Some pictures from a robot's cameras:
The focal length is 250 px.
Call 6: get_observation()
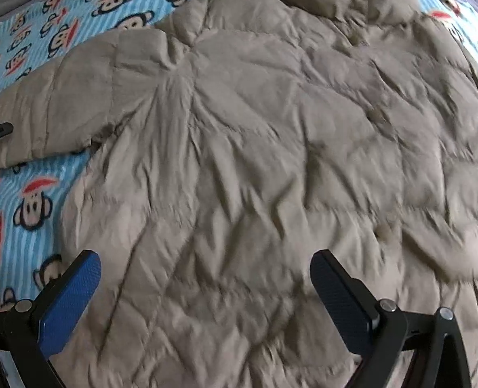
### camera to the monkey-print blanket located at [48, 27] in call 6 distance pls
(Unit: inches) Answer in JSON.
{"result_in": 11.5}

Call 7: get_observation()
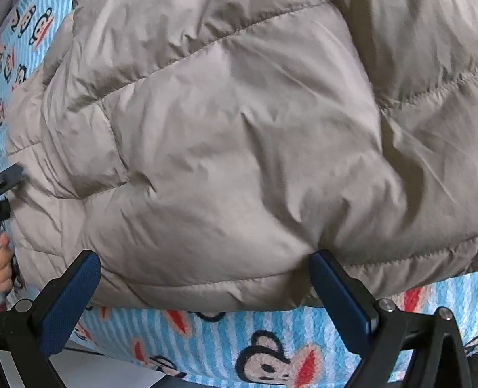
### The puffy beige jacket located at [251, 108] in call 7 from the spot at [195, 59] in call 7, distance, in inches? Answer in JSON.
{"result_in": 1.5}

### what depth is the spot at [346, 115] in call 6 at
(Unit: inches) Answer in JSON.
{"result_in": 7.8}

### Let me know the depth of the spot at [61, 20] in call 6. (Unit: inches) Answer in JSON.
{"result_in": 11.5}

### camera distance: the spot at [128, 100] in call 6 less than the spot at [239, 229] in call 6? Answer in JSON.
{"result": false}

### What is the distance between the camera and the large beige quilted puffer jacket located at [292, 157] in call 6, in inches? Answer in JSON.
{"result_in": 7.5}

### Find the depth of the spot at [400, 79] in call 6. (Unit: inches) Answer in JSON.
{"result_in": 8.2}

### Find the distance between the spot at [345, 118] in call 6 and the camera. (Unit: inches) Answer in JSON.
{"result_in": 7.8}

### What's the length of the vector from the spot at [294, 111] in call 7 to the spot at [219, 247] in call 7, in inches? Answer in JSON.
{"result_in": 2.6}

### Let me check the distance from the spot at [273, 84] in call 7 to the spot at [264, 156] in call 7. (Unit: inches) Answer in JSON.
{"result_in": 1.2}

